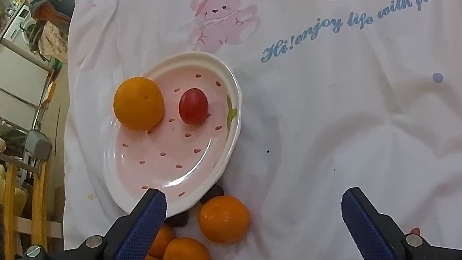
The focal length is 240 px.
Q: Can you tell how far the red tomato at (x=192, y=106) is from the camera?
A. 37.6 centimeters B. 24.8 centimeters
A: B.
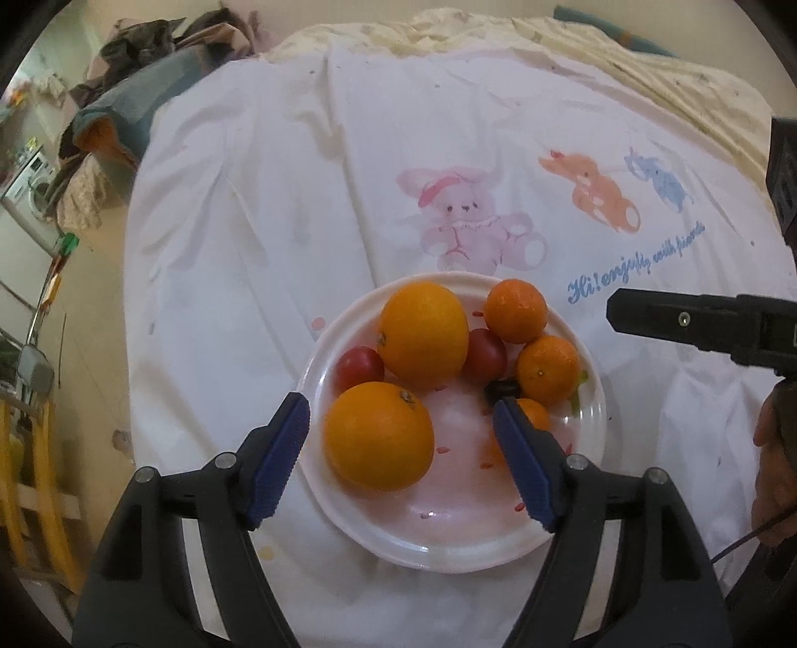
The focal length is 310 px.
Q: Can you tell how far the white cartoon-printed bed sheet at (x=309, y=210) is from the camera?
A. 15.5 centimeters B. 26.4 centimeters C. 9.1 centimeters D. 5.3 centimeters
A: B.
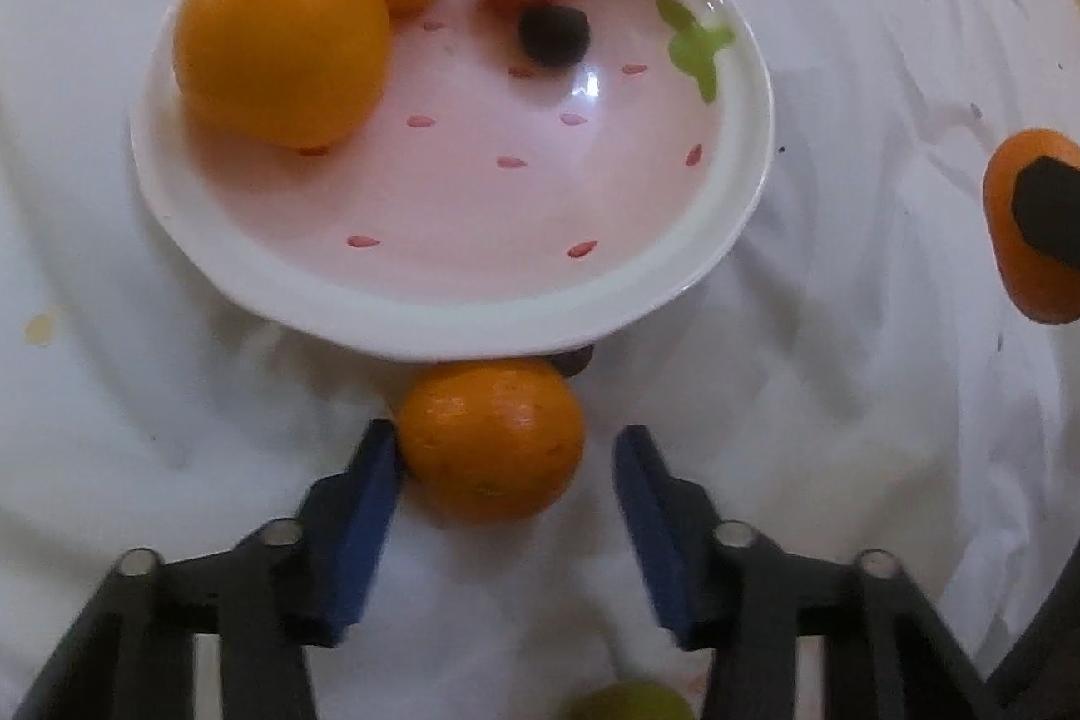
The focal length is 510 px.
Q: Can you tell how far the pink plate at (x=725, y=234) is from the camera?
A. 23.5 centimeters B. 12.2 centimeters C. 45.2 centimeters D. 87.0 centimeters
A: B.
